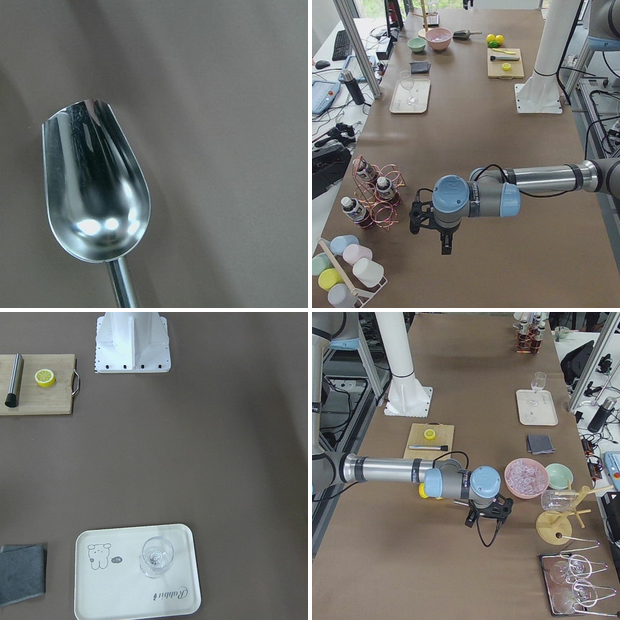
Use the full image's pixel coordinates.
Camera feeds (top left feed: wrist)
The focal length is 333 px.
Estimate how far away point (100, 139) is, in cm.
30.5
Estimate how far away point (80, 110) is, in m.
0.31
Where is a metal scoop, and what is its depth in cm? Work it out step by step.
Position in the image: (94, 186)
Edges: (47, 211), (150, 199)
Size in the image = √((150 − 47)² + (211 − 199)²) = 104 px
Actual size ≈ 9.6 cm
Distance = focal length × actual size ÷ size in the image = 333 × 9.6 ÷ 104 = 30.7 cm
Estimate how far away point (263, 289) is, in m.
0.32
